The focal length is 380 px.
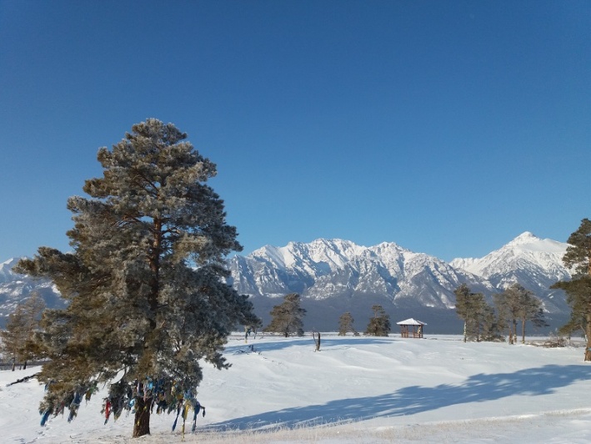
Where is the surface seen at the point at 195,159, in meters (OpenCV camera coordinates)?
(-3.98, -2.47, 15.17)

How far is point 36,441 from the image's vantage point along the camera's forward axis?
14.5 metres

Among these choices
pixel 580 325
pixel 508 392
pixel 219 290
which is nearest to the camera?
pixel 219 290

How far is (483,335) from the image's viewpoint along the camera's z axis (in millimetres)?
69853

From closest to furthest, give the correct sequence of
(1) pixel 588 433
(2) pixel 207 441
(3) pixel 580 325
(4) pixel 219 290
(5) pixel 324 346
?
(1) pixel 588 433 < (2) pixel 207 441 < (4) pixel 219 290 < (3) pixel 580 325 < (5) pixel 324 346

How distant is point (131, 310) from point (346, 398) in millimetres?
15941

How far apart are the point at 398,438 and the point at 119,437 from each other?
10374 millimetres

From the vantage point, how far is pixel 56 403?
12037 mm

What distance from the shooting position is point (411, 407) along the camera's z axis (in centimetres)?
2043

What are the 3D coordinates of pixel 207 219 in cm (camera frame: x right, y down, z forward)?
(-329, -11, 1418)

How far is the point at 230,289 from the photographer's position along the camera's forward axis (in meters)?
15.1

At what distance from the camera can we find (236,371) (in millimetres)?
30930

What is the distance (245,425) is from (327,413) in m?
4.65

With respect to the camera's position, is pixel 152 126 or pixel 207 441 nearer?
pixel 207 441

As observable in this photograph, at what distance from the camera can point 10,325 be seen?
147 feet

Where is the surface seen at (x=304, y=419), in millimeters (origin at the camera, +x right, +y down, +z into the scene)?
(435, 9427, 18218)

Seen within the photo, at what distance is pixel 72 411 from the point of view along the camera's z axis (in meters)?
12.5

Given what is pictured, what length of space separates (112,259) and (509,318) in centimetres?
6924

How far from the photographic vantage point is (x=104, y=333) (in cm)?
1301

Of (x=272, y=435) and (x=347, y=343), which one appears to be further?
(x=347, y=343)

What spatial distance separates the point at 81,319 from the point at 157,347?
3.03 metres

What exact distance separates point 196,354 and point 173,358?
2.42 ft

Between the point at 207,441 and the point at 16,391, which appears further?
the point at 16,391
